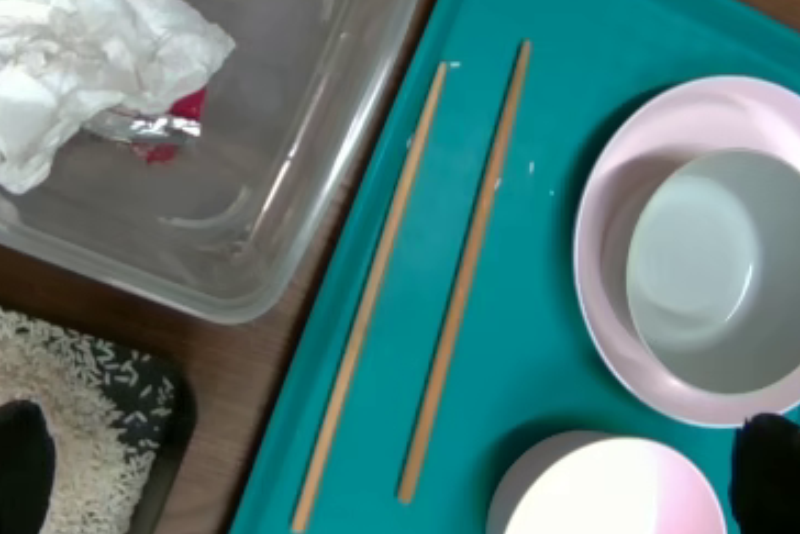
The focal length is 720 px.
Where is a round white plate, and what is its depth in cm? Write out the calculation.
Location: (717, 113)
Edges: (726, 78), (726, 425)
Size in the image = 425 - 78 = 347 px
Actual size ~ 18.5 cm
Depth = focal length * actual size / size in the image = 720 * 18.5 / 347 = 38.4 cm
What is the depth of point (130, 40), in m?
0.28
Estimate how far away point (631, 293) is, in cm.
37.8
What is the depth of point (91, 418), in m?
0.32
